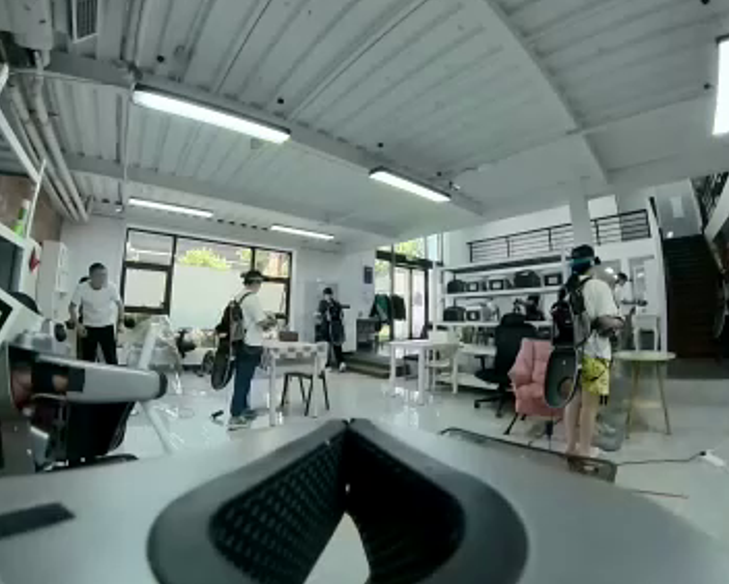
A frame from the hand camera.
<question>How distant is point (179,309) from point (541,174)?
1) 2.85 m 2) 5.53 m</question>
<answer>2</answer>
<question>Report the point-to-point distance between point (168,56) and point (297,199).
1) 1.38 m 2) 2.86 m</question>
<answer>2</answer>
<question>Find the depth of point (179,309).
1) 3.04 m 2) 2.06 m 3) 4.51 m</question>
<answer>3</answer>
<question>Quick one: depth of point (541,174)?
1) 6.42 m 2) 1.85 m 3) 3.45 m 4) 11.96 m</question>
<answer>3</answer>
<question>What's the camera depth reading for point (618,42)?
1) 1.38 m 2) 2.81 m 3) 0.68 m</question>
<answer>1</answer>
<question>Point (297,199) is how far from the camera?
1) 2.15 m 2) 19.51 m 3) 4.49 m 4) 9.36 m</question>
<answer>3</answer>
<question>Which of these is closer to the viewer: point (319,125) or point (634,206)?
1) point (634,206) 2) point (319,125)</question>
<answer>2</answer>
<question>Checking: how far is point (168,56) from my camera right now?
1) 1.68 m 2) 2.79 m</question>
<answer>1</answer>
